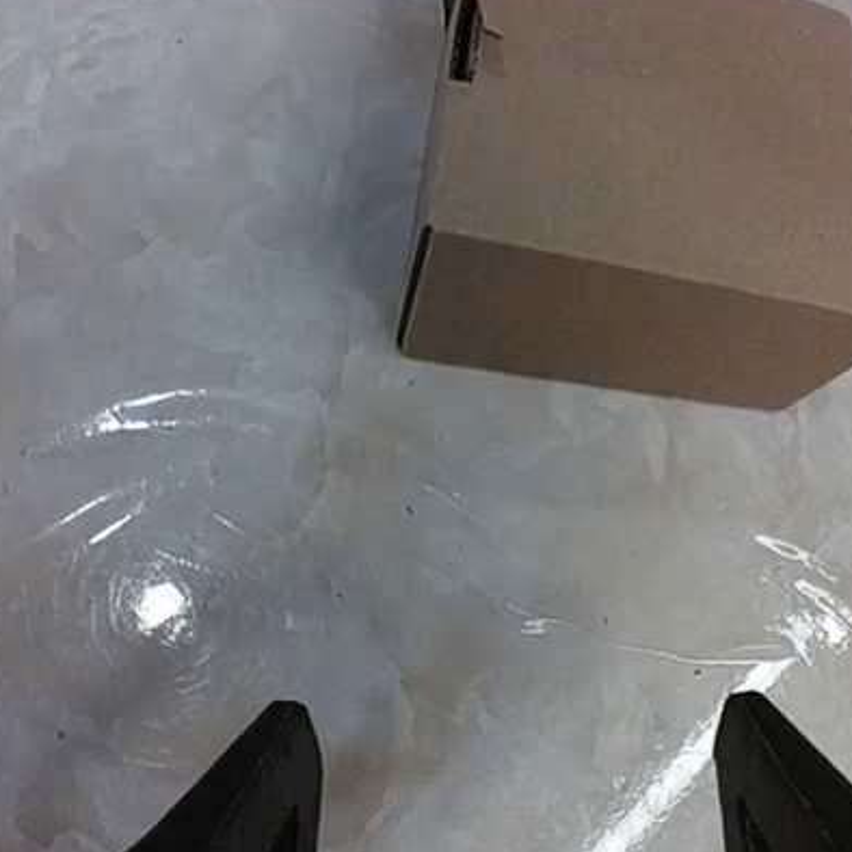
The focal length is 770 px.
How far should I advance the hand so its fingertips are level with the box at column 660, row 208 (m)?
about 0.086 m
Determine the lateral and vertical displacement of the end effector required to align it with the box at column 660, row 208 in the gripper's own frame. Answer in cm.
right: 3.1 cm and up: 4.7 cm
